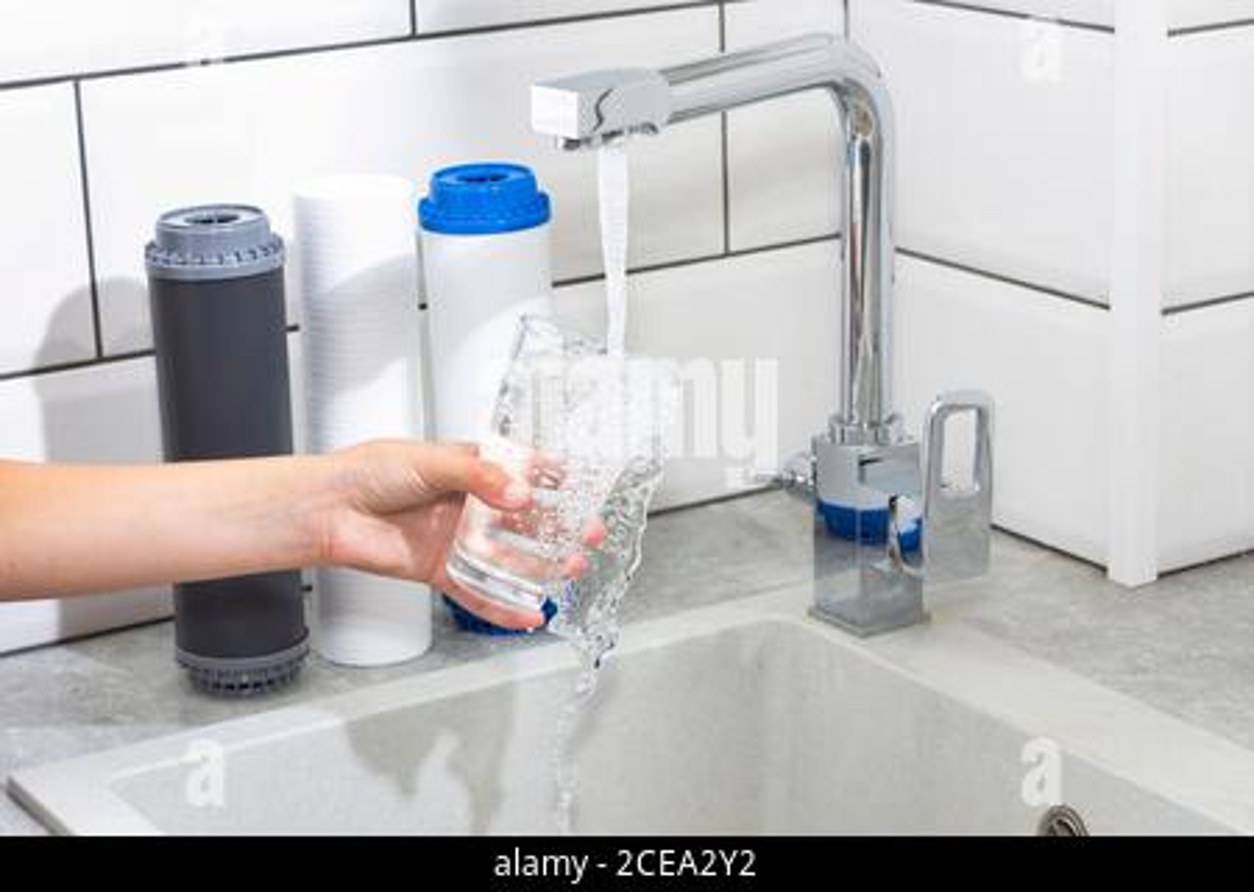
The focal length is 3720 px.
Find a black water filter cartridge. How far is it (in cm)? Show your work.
Pixel: (224, 425)
Endpoints: (213, 207), (246, 692)
Span in pixels = √((246 - 213)² + (692 - 207)²) = 486 px
Real span ≈ 24.5 cm
Distance = focal length × real span / span in pixels = 3720 × 24.5 / 486 = 187.5 cm
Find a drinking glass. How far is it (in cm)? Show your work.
Pixel: (558, 458)
Endpoints: (489, 597), (608, 355)
Span in pixels = √((608 - 489)² + (597 - 355)²) = 270 px
Real span ≈ 12.7 cm
Distance = focal length × real span / span in pixels = 3720 × 12.7 / 270 = 175.0 cm
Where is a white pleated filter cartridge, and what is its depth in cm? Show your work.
Pixel: (360, 383)
Endpoints: (355, 177), (372, 662)
Span in pixels = √((372 - 355)² + (662 - 177)²) = 485 px
Real span ≈ 25.1 cm
Distance = focal length × real span / span in pixels = 3720 × 25.1 / 485 = 192.5 cm
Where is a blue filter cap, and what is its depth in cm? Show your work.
Pixel: (483, 199)
Endpoints: (419, 204), (547, 196)
Span in pixels = √((547 - 419)² + (204 - 196)²) = 128 px
Real span ≈ 6.7 cm
Distance = focal length × real span / span in pixels = 3720 × 6.7 / 128 = 194.7 cm
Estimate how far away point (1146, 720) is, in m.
1.837
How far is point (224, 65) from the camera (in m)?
1.967
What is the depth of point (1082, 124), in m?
1.987
